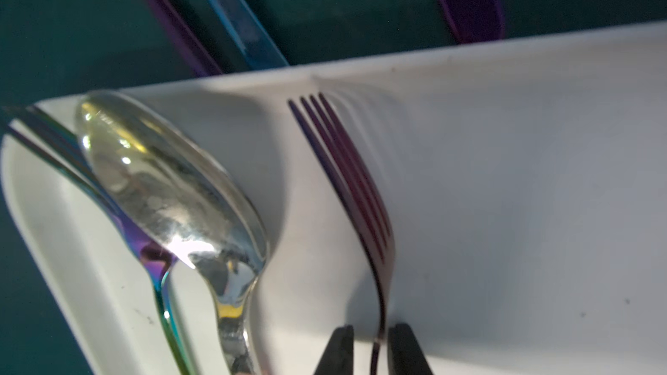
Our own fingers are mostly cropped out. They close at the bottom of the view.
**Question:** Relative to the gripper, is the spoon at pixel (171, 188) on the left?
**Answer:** Yes.

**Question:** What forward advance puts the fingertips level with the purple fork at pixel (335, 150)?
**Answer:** 0.011 meters.

